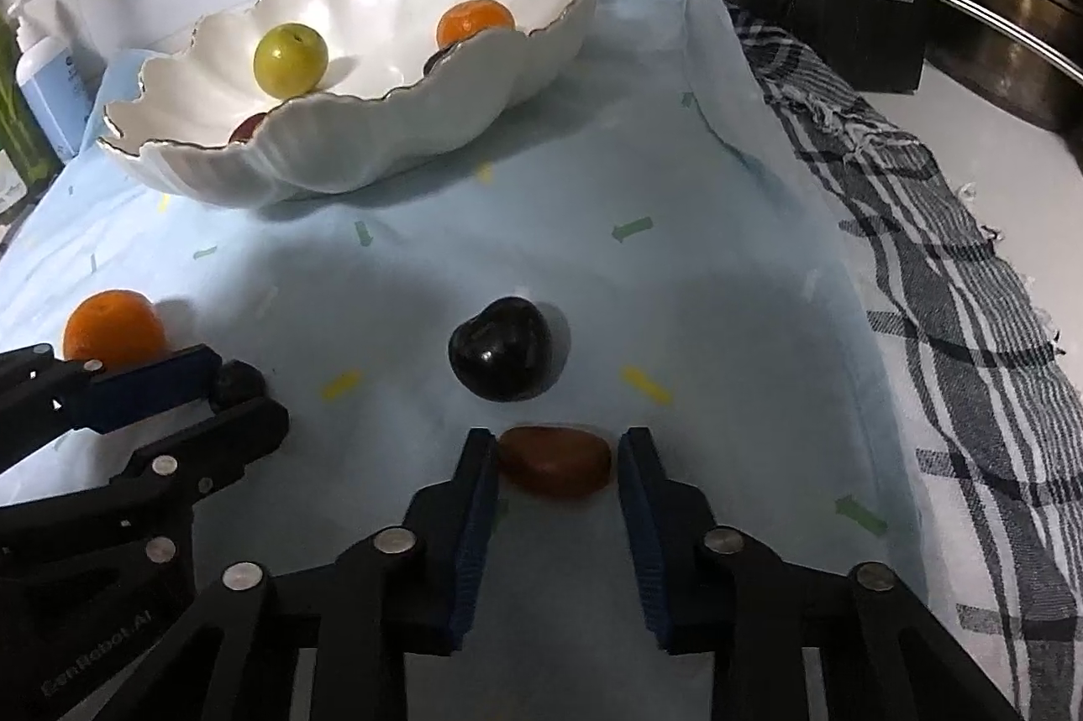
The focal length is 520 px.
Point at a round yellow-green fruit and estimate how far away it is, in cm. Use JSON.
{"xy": [291, 53], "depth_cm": 24.5}
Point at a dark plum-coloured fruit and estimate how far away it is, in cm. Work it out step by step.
Position in the image: (501, 348)
Edge pixels: (462, 384), (547, 325)
Apparent span = √((547 − 462)² + (384 − 325)²) = 103 px
Physical span ≈ 2.8 cm
Distance = focal length × physical span ÷ apparent span = 520 × 2.8 ÷ 103 = 14.1 cm
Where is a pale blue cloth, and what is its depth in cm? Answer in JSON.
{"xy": [734, 303], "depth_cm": 14.9}
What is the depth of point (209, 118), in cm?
25.7
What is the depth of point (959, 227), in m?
0.176
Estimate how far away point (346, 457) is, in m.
0.133
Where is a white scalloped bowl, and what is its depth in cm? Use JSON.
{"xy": [375, 117], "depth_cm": 15.3}
